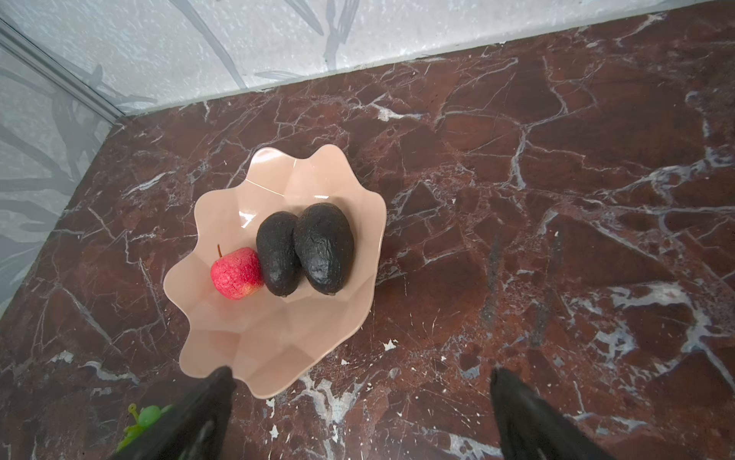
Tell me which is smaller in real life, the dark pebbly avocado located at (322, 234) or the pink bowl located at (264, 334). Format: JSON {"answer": "dark pebbly avocado"}
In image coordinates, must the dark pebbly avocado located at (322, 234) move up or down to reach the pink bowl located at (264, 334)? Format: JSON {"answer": "down"}
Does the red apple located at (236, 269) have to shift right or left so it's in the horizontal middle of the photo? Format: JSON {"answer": "right"}
